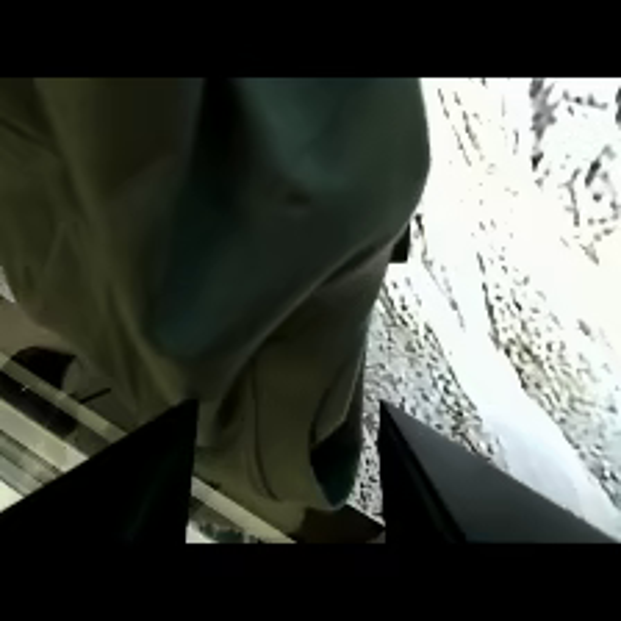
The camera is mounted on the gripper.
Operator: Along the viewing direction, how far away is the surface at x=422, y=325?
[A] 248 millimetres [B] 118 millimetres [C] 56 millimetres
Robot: [A] 248 millimetres
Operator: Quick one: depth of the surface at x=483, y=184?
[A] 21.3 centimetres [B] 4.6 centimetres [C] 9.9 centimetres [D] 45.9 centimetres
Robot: [A] 21.3 centimetres
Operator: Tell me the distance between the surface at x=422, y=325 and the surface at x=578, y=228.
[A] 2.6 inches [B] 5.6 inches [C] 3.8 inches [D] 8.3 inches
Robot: [A] 2.6 inches
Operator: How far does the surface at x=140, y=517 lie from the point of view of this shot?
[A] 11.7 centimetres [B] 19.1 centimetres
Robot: [A] 11.7 centimetres
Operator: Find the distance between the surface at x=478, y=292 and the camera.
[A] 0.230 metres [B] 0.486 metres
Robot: [A] 0.230 metres
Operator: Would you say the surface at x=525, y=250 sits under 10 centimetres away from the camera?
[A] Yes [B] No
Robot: [B] No
